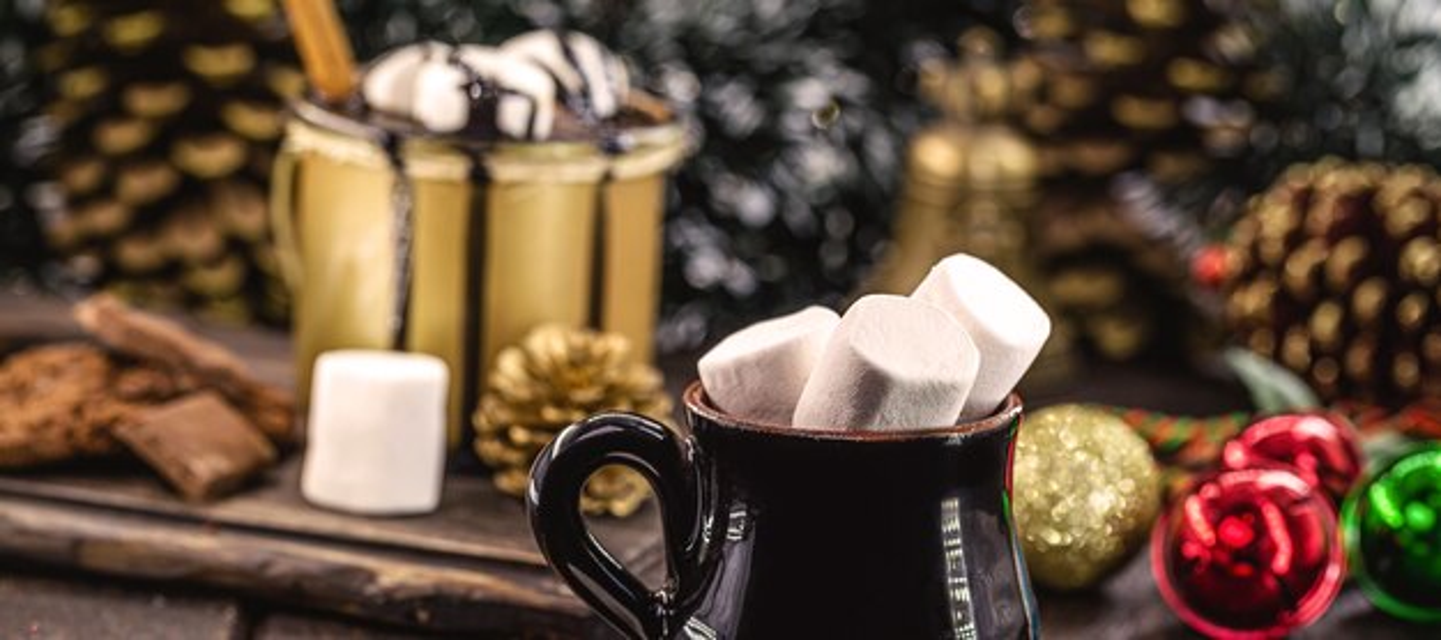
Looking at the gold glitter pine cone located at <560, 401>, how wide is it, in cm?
I'd estimate 4.2 cm.
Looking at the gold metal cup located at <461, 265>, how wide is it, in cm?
I'd estimate 8.7 cm.
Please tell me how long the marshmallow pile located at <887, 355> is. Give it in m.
Looks like 0.060 m.
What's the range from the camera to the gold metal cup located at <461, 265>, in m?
Its depth is about 0.706 m.
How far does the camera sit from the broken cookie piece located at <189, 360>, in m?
Maybe 0.719 m.
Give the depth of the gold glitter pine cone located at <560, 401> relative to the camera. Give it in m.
It's roughly 0.693 m from the lens.
